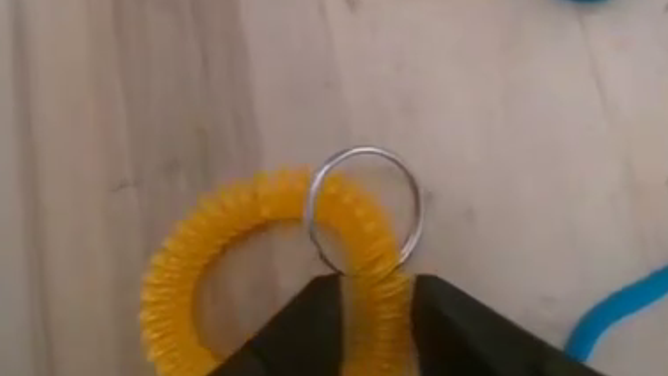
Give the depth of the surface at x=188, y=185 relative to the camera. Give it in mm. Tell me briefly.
The depth of the surface at x=188, y=185 is 115 millimeters.
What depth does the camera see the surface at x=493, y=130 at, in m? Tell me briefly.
In camera coordinates, the surface at x=493, y=130 has a depth of 0.110 meters.
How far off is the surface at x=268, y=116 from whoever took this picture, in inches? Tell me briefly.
The camera is separated from the surface at x=268, y=116 by 4.5 inches.
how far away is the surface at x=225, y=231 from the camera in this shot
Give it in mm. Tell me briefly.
The range from the camera to the surface at x=225, y=231 is 105 millimeters.
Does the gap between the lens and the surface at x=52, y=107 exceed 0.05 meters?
Yes.
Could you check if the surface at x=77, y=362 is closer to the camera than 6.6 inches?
Yes.
